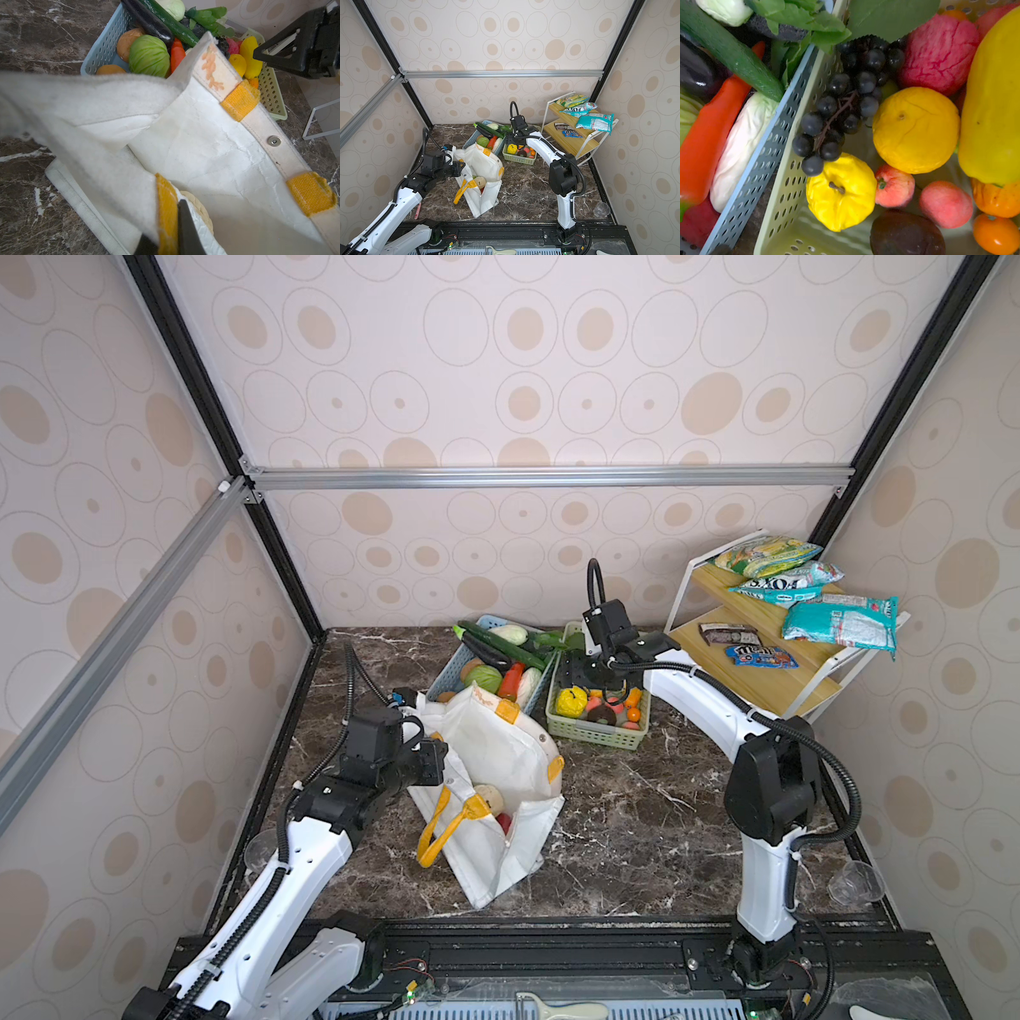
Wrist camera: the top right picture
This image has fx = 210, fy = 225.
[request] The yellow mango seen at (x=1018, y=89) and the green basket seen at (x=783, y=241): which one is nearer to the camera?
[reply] The yellow mango
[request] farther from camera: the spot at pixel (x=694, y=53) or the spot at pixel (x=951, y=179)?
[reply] The spot at pixel (x=951, y=179)
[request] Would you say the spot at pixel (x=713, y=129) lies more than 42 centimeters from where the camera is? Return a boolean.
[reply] False
